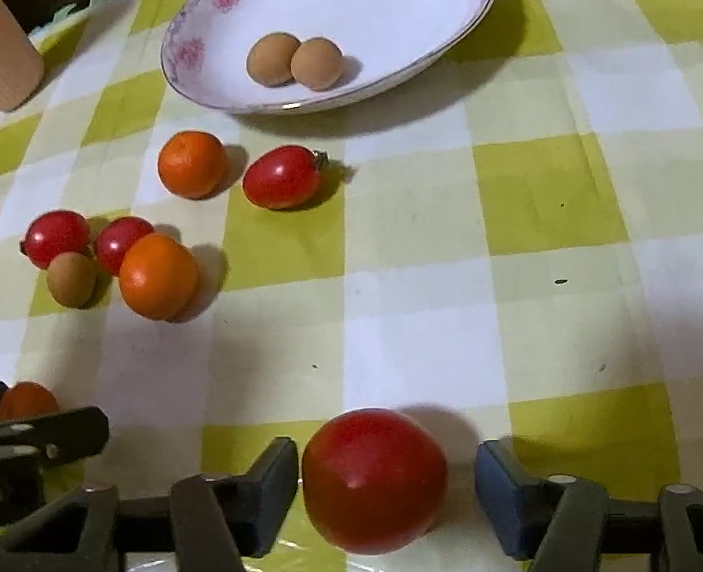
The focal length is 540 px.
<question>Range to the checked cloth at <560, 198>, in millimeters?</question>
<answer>204 millimeters</answer>
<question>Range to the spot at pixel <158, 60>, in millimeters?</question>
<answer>320 millimeters</answer>
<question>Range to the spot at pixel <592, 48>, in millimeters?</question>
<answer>238 millimeters</answer>
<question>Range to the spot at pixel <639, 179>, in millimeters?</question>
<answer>199 millimeters</answer>
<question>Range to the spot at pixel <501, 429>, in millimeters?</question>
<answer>169 millimeters</answer>
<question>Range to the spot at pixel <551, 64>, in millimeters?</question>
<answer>238 millimeters</answer>
